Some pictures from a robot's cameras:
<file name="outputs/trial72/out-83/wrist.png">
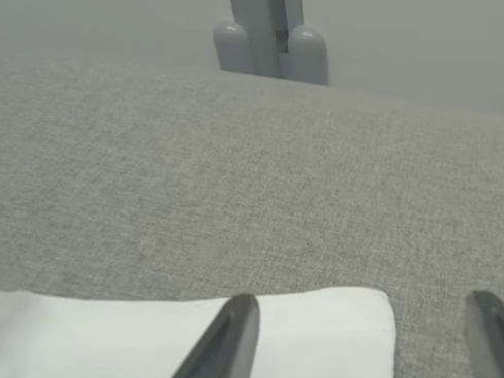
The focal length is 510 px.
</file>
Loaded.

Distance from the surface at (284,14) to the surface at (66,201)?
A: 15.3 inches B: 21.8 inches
A
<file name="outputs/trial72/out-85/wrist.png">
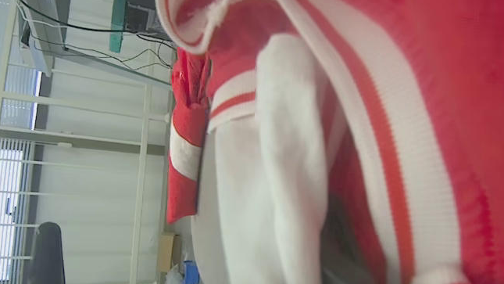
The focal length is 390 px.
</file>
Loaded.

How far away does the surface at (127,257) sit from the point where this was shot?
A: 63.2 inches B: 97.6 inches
B
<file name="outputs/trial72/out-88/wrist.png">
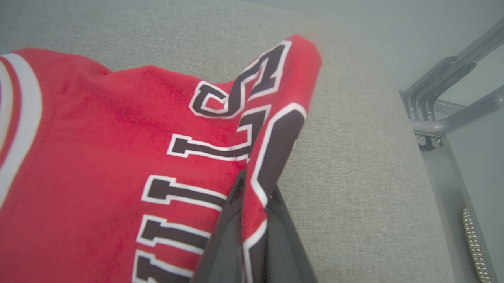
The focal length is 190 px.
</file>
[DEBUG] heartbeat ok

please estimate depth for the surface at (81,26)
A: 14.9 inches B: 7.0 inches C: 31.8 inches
B
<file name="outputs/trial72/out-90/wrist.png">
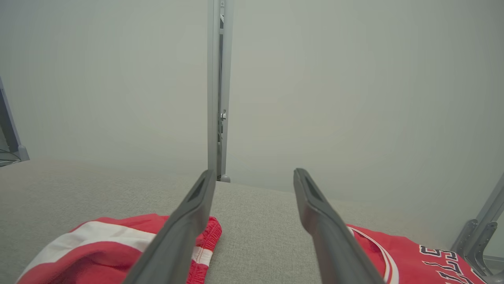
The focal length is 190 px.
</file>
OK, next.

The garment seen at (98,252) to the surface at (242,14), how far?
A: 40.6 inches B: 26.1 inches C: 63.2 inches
B
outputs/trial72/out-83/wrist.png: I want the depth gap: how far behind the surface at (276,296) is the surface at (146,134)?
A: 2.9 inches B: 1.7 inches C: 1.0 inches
A
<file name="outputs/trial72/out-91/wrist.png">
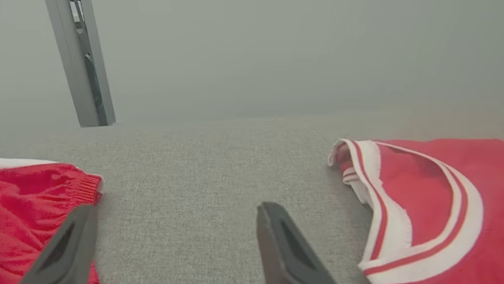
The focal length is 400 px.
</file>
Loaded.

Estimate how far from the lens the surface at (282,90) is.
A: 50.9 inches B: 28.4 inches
B
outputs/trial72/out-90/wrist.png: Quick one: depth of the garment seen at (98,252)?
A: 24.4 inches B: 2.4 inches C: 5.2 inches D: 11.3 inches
C
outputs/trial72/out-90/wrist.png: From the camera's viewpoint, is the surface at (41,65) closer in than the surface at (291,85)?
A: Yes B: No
B
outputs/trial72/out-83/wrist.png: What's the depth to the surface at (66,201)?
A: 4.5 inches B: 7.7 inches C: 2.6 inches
B
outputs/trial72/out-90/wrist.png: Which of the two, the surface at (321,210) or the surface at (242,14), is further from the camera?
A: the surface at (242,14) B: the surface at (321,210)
A
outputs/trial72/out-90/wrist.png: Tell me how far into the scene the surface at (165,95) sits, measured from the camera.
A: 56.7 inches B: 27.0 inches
B
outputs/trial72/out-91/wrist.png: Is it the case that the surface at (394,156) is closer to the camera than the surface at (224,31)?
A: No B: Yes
B
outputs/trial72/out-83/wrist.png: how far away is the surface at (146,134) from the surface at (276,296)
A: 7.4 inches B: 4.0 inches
B
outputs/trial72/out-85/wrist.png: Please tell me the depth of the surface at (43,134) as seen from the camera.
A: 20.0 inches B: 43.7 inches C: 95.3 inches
C
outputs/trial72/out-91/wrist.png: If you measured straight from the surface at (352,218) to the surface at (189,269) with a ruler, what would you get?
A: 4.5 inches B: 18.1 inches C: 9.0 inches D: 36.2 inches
A
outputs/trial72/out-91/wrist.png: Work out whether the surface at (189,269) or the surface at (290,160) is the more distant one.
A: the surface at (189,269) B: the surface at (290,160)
B
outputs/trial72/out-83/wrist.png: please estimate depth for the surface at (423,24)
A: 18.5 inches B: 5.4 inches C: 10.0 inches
A
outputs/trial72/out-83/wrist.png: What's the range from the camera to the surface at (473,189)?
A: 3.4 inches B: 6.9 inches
B
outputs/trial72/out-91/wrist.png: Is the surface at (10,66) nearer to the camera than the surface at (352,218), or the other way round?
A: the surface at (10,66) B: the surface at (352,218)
B
